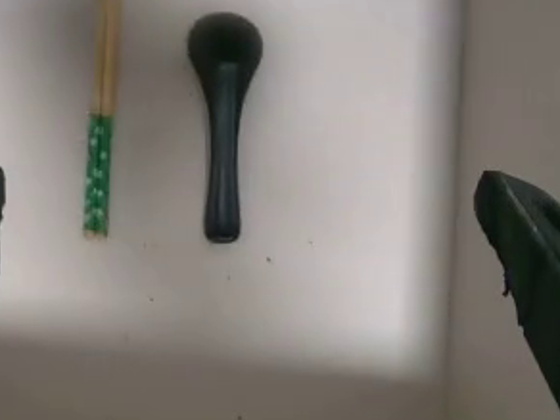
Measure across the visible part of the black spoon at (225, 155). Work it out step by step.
Physical size: about 14.3 cm
Opposite edges: (225, 14), (225, 242)
Size in the image = 242 - 14 = 228 px
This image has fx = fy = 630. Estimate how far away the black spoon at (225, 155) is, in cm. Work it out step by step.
Distance from the camera = focal length * physical size / size in the image = 630 * 14.3 / 228 = 39.5 cm
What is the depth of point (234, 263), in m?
0.396
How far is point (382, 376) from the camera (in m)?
0.381
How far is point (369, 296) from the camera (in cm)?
39.3
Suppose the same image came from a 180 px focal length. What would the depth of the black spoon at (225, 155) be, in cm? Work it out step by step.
Distance from the camera = focal length * physical size / size in the image = 180 * 14.3 / 228 = 11.3 cm
